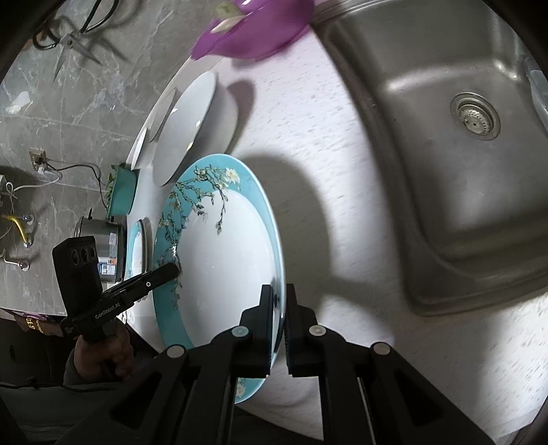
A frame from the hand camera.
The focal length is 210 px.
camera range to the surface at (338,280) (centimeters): 13.3
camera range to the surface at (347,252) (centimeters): 13.2
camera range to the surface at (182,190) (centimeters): 19.4
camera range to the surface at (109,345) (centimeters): 16.2
